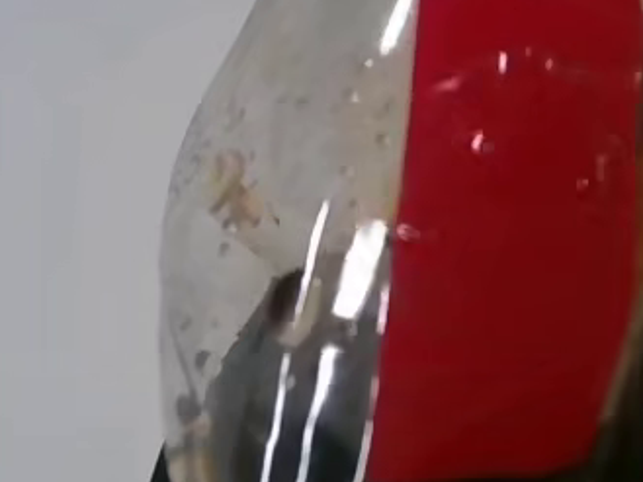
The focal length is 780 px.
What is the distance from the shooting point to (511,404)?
85 millimetres

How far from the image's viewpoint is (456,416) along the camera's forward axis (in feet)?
0.273

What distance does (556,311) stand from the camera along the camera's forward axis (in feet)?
0.328

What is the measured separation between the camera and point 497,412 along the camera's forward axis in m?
0.084
